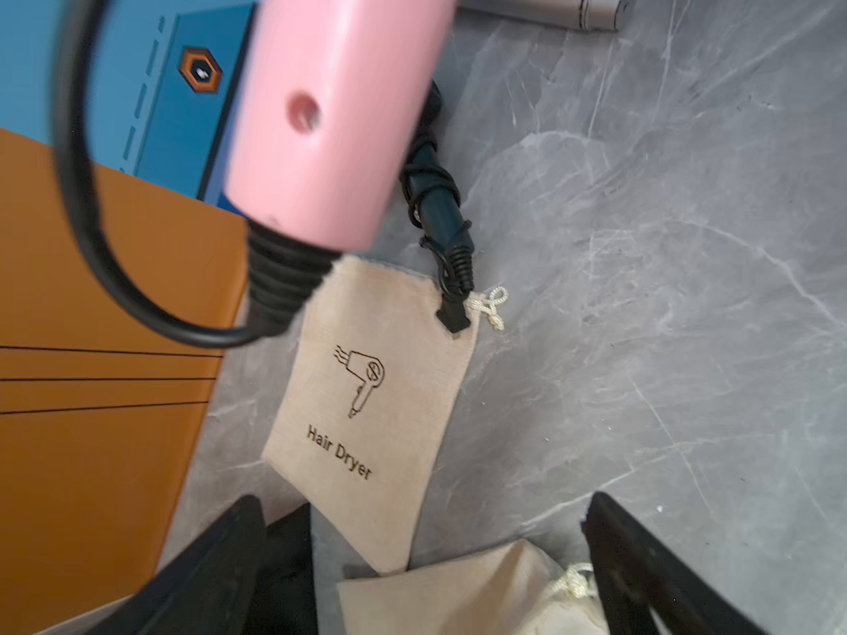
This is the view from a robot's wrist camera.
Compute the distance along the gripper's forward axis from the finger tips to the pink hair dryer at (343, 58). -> Approx. 0.008 meters
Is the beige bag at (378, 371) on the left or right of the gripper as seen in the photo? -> Left
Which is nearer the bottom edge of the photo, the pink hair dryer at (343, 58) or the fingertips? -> The fingertips
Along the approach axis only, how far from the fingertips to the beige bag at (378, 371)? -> Approx. 0.218 meters
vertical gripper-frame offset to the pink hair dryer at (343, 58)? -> Up by 0.096 meters
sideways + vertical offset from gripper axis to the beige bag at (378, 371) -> Left by 0.045 meters, down by 0.114 meters
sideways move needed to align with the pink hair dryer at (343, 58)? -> Left by 0.014 meters
